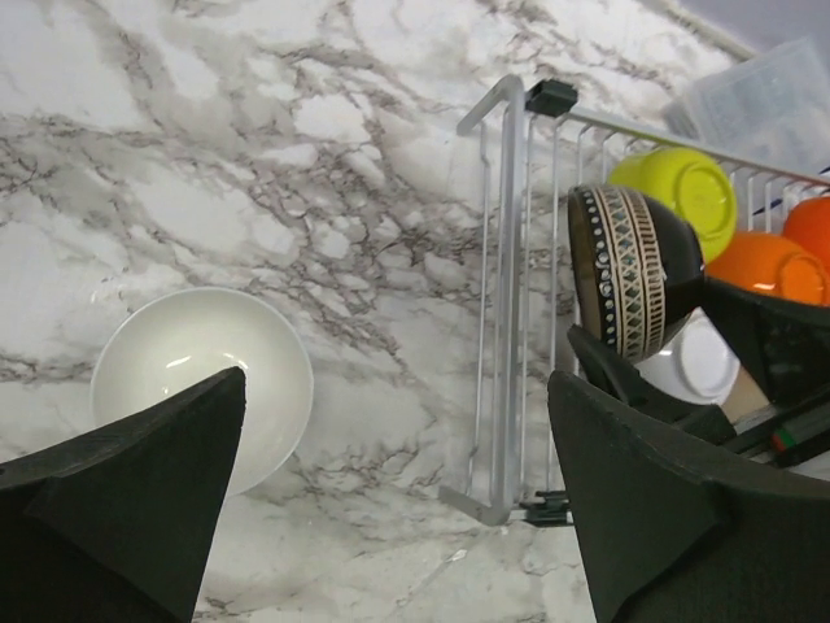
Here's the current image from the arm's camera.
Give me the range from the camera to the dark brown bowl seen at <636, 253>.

9.9 in.

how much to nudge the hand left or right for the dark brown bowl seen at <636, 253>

Right by 4.5 in.

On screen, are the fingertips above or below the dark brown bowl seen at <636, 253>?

Below.

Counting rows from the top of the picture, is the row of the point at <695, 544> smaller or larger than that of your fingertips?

Larger.

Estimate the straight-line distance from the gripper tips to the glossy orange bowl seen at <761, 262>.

15.3 in.

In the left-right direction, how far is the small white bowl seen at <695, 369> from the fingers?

Right by 8.1 in.

